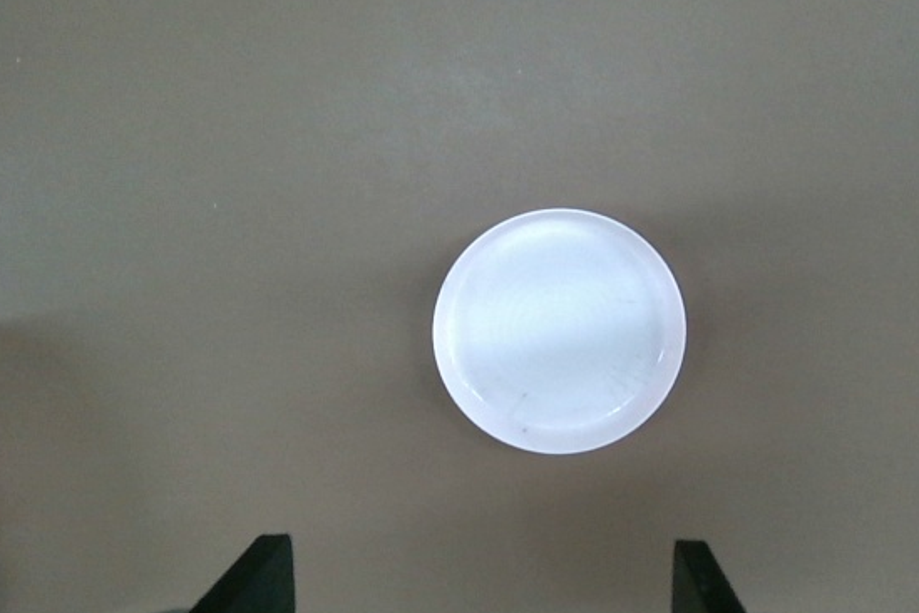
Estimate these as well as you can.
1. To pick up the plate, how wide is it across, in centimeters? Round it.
19 cm.
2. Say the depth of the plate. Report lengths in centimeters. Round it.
49 cm.
